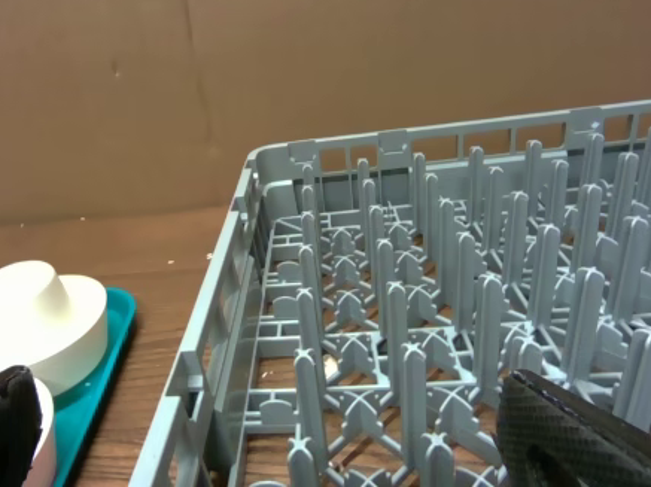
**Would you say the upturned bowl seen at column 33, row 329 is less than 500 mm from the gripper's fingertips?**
yes

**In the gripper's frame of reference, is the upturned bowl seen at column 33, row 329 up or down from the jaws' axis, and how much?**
down by 143 mm

